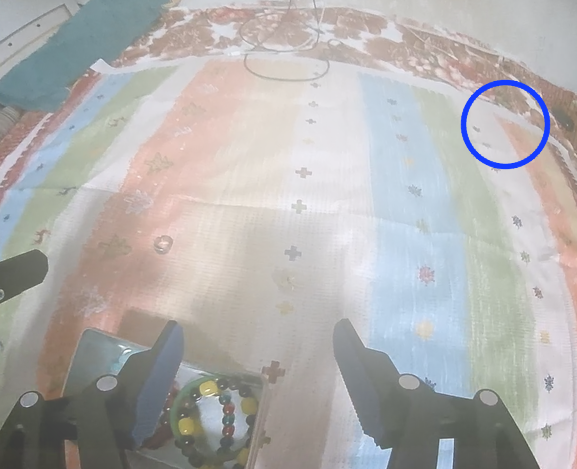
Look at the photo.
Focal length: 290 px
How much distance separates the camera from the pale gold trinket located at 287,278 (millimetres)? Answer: 266 mm
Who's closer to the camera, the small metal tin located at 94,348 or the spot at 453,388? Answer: the small metal tin located at 94,348
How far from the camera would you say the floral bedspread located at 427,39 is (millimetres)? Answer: 612 mm
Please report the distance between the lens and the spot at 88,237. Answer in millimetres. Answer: 276 mm
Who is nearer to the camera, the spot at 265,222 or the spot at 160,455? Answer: the spot at 160,455
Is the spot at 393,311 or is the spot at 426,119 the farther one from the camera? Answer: the spot at 426,119
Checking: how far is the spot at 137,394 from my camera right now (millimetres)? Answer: 64 mm
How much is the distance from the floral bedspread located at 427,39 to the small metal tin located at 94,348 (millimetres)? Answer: 958 mm
